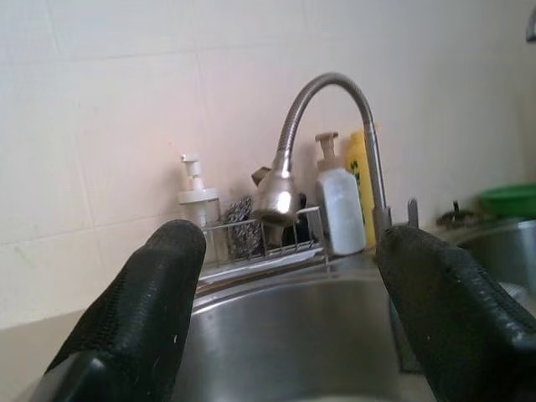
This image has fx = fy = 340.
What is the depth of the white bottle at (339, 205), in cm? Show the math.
True span ≈ 18.6 cm
Endpoints: (326, 133), (348, 254)
Apparent span = √((348 − 326)² + (254 − 133)²) = 123 px
Depth = focal length × true span ÷ apparent span = 340 × 18.6 ÷ 123 = 51.4 cm
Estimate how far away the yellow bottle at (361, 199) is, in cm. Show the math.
True span ≈ 18.6 cm
Endpoints: (352, 134), (368, 247)
Apparent span = √((368 − 352)² + (247 − 134)²) = 114 px
Depth = focal length × true span ÷ apparent span = 340 × 18.6 ÷ 114 = 55.5 cm
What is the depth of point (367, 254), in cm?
50.2
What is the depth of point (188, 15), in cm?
51.4
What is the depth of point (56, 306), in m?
0.462
